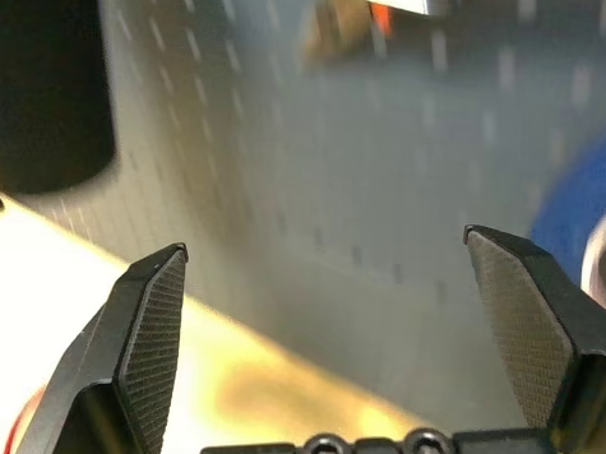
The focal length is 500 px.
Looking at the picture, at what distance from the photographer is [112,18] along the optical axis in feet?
0.929

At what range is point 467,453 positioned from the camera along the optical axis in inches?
2.59

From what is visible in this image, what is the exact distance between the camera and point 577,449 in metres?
0.089

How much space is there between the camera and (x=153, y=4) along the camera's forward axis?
262 millimetres

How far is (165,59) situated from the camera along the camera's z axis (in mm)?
285

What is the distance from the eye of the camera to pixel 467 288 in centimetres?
30.0

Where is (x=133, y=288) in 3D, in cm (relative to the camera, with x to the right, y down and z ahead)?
(-3.4, 1.2, 9.9)

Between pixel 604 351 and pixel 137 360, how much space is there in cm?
7.7

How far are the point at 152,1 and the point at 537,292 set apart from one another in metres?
0.246

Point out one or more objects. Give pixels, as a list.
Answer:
- dark perforated pegboard (319,158)

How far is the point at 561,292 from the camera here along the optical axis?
0.093m

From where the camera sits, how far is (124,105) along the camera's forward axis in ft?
1.083

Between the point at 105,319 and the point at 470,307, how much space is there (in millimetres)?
263

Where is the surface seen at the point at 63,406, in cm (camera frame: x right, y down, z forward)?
(-3.5, 2.6, 7.4)
